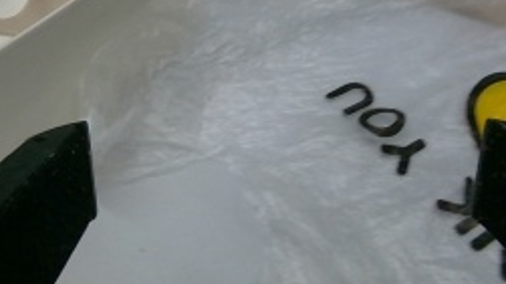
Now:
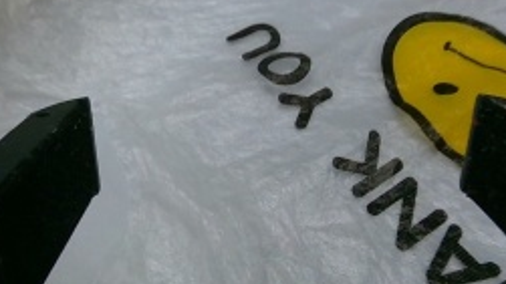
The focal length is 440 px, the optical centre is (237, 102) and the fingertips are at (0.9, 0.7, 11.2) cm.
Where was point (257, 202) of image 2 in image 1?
[373, 238]
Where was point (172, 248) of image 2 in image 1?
[305, 278]
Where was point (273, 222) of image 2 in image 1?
[390, 256]
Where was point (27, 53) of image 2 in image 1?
[161, 109]
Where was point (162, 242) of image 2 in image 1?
[295, 272]
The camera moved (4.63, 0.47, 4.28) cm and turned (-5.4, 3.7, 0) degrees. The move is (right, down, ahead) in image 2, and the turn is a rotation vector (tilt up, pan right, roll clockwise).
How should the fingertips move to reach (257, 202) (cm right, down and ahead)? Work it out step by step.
Match in image 1: (373, 238)
Lens distortion: small
Corrected for the turn = (373, 238) rotated by (5.4, -3.7, 0) degrees = (340, 192)
Disparity in x = 340 - 257 = 83 px
Pixels from centre = 340 - 237 = 103 px
Depth = (focal length * move right - pixels from centre * move ahead) / disparity = (440 * 4.63 - 103 * 4.28) / 83 = (2037.2 - 440.84) / 83 = 1596.36 / 83 = 19.2 cm
Right of the camera = (x - centre x) * depth / focal length = (257 - 237) * 19.2 / 440 = 0.9 cm
Down from the camera = (y - centre y) * depth / focal length = (202 - 102) * 19.2 / 440 = 4.4 cm
Offset = (right, down, depth) - fingertips = (0.9, 4.4, 19.2) - (0.9, 0.7, 11.2) = (0.0, 3.7, 8.0) cm
Would the fingertips close on that exact spot? no
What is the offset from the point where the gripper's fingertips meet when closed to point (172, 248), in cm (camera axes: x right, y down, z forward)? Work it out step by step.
Match in image 1: (305, 278)
Lens distortion: small
Corrected for the turn = (305, 278) rotated by (5.4, -3.7, 0) degrees = (274, 230)
Disparity in x = 274 - 172 = 102 px
Pixels from centre = 274 - 237 = 37 px
Depth = (focal length * move right - pixels from centre * move ahead) / disparity = (440 * 4.63 - 37 * 4.28) / 102 = (2037.2 - 158.36) / 102 = 1878.84 / 102 = 18.4 cm
Right of the camera = (x - centre x) * depth / focal length = (172 - 237) * 18.4 / 440 = -2.7 cm
Down from the camera = (y - centre y) * depth / focal length = (248 - 102) * 18.4 / 440 = 6.1 cm
Offset = (right, down, depth) - fingertips = (-2.7, 6.1, 18.4) - (0.9, 0.7, 11.2) = (-3.6, 5.4, 7.2) cm
Would the fingertips close on that exact spot? no
